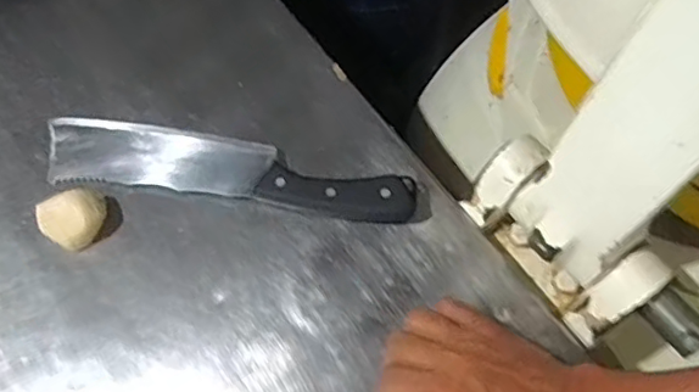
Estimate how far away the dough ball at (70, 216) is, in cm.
51.8
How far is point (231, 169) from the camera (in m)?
0.527
